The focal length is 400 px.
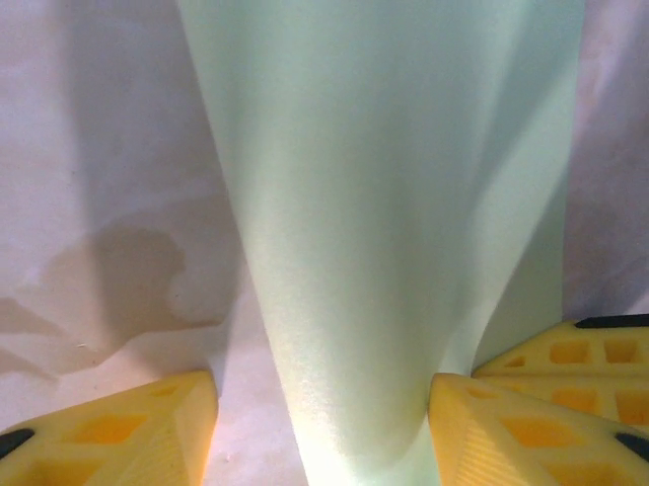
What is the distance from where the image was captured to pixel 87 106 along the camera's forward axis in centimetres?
6.7

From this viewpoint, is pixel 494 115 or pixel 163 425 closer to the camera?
pixel 163 425

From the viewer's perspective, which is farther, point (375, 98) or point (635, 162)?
point (635, 162)

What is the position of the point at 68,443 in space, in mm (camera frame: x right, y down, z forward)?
(-39, 31, 62)

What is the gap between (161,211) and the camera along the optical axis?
76 millimetres

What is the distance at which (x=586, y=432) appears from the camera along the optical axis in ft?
0.21

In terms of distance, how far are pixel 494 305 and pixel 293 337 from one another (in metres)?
0.06

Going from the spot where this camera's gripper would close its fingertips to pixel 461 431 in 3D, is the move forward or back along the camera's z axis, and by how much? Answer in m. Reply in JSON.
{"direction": "back", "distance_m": 0.019}

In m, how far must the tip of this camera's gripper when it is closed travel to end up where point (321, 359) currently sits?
0.009

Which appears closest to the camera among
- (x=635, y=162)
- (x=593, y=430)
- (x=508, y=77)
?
(x=593, y=430)

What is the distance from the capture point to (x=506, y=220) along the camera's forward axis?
0.10 m

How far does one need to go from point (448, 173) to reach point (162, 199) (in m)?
0.06

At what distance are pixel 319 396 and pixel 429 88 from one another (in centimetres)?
7.9

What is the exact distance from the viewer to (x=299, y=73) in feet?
0.25

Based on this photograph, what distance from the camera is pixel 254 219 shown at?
83 millimetres

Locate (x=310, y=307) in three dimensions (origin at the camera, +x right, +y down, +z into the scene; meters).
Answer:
(-0.002, 0.014, 0.094)

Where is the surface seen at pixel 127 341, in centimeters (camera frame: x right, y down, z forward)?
(-4.0, 2.0, 8.3)

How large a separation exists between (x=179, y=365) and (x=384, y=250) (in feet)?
0.18

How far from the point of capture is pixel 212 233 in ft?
0.27

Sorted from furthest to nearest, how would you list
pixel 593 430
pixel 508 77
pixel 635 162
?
pixel 635 162 → pixel 508 77 → pixel 593 430

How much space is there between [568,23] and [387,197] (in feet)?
0.19

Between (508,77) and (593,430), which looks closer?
(593,430)

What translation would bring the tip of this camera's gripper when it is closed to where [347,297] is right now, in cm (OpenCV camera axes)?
(0.6, -2.2, 0.3)

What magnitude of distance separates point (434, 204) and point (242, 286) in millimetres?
49

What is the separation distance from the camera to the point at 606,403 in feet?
0.30

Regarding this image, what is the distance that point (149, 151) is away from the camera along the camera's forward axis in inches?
2.84

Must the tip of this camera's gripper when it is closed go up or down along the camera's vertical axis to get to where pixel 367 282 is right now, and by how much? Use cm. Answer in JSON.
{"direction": "up", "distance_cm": 2.5}
